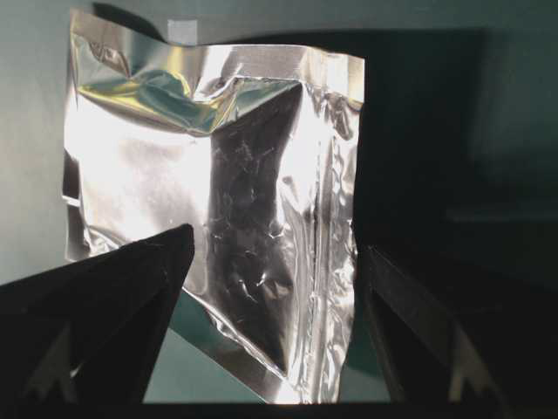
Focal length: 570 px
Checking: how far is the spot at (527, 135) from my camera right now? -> Close to 4.9 inches.
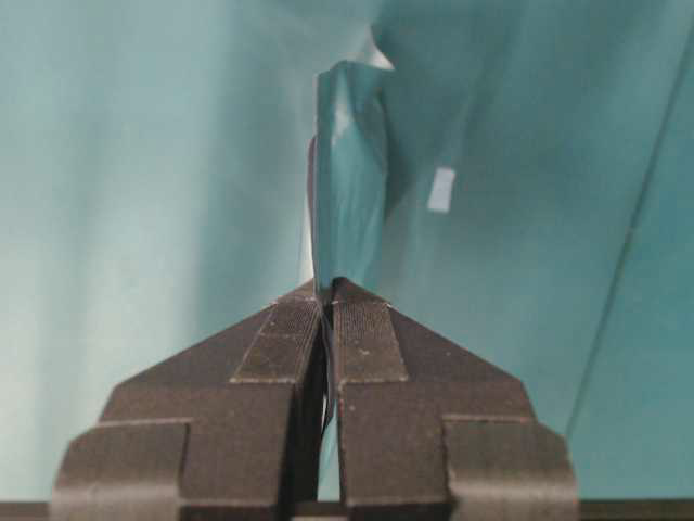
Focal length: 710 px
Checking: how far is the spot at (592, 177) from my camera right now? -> Close to 11.9 inches.
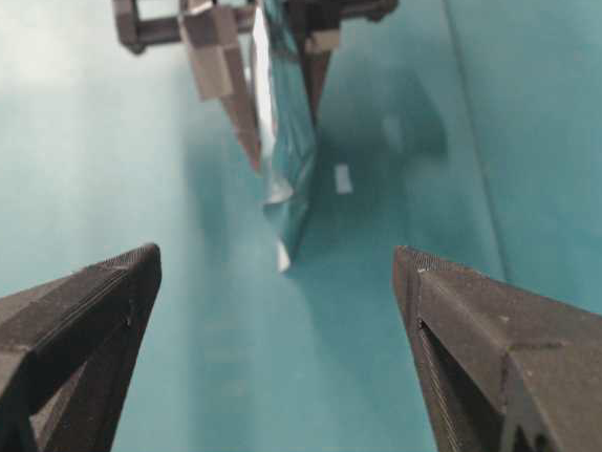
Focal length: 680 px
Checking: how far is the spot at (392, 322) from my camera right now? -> Close to 15.4 inches.
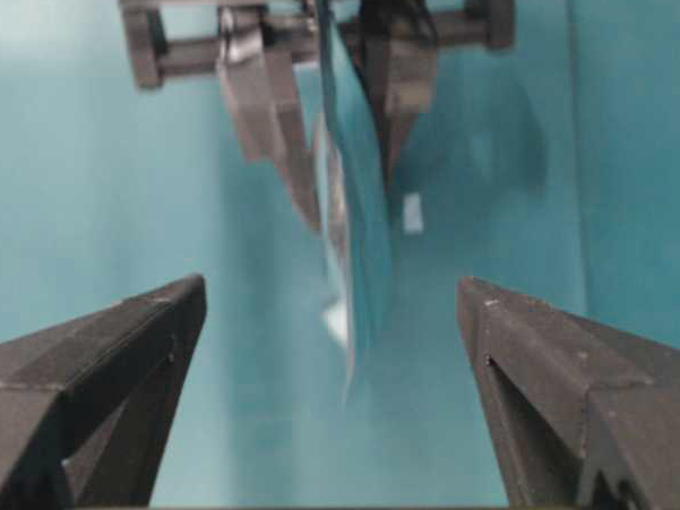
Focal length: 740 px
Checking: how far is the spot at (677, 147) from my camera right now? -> Close to 14.9 inches.
